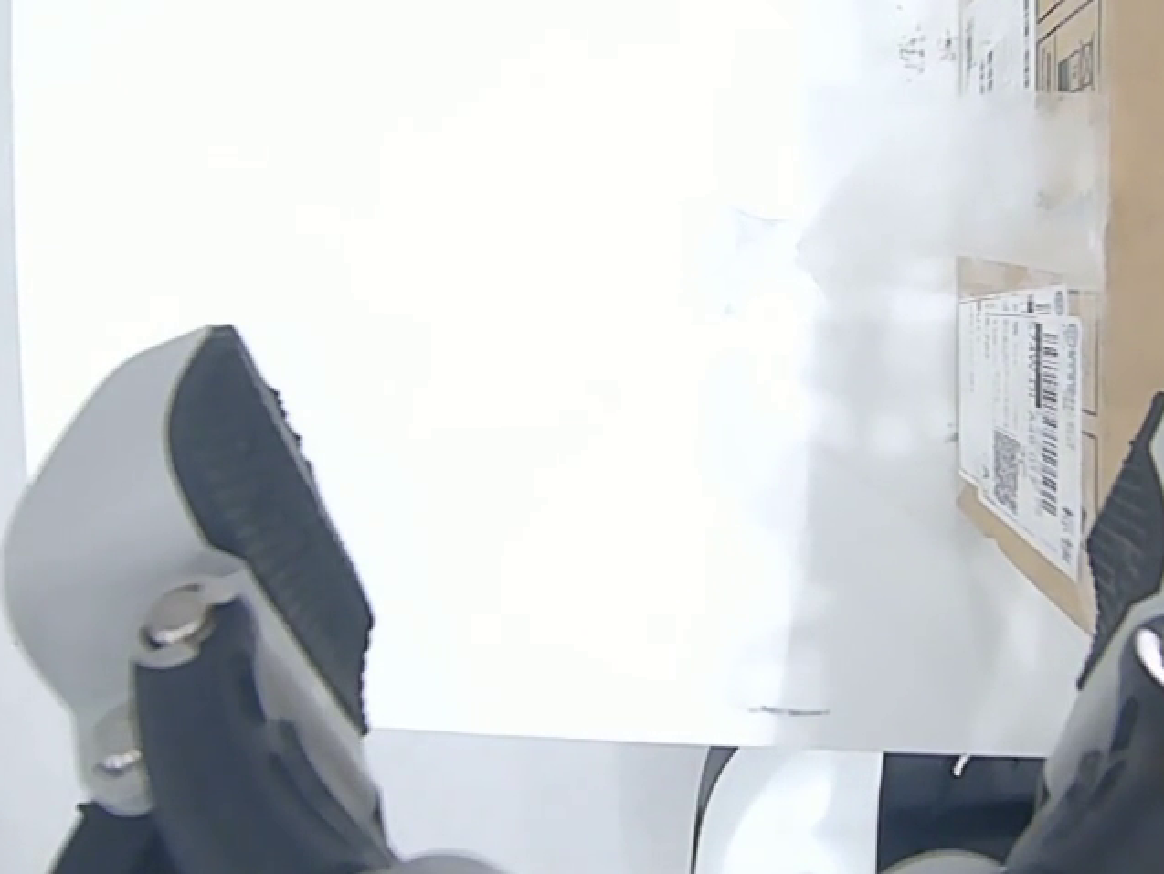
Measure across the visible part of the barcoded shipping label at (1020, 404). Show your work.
Actual size ≈ 8.2 cm
Opposite edges: (1020, 293), (1020, 534)
Apparent size = 534 − 293 = 241 px
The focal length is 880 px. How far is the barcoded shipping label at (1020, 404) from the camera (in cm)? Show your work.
Depth = focal length × actual size / apparent size = 880 × 8.2 / 241 = 29.9 cm
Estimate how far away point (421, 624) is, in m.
0.403
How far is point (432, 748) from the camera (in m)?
1.032
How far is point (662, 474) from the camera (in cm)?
39.4
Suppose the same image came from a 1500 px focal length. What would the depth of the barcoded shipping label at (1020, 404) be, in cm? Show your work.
Depth = focal length × actual size / apparent size = 1500 × 8.2 / 241 = 51.0 cm
